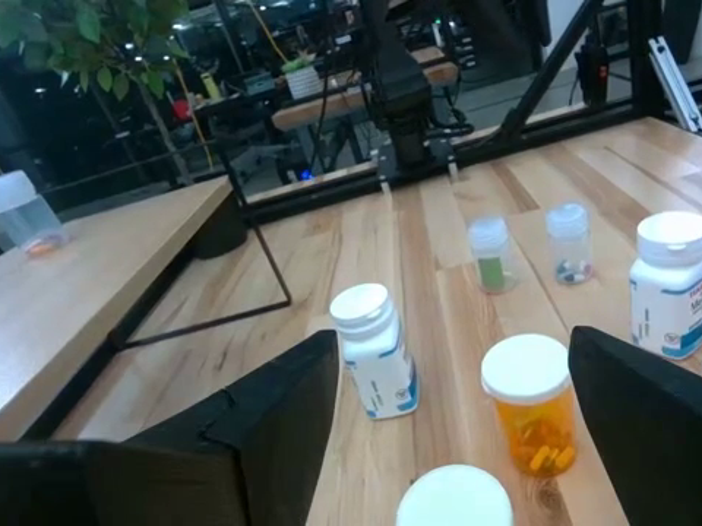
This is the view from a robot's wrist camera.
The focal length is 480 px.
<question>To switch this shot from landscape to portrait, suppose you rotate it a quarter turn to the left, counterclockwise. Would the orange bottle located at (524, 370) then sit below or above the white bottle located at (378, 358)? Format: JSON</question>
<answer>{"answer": "above"}</answer>
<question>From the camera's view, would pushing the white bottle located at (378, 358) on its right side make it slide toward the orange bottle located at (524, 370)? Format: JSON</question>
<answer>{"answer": "no"}</answer>
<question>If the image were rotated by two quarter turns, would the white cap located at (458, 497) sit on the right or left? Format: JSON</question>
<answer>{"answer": "left"}</answer>
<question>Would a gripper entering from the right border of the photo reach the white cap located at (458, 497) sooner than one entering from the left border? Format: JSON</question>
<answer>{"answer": "yes"}</answer>
